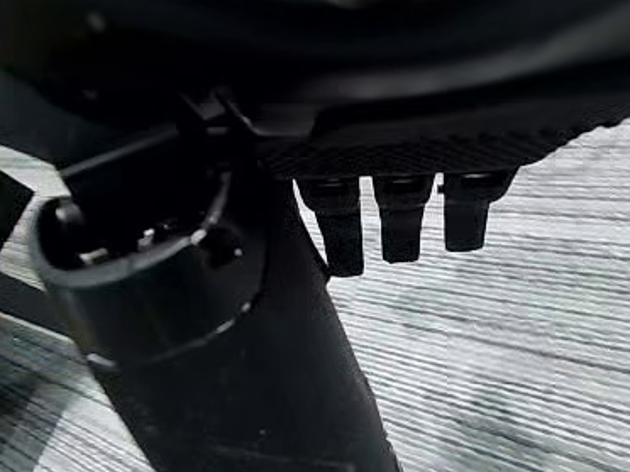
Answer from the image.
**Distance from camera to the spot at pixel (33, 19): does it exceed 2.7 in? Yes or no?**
No

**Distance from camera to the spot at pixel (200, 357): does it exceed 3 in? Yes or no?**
No

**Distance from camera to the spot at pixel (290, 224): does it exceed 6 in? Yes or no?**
No

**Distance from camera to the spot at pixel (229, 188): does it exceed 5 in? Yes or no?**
No

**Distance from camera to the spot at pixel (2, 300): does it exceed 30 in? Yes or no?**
No

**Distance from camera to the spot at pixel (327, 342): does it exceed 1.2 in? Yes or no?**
Yes

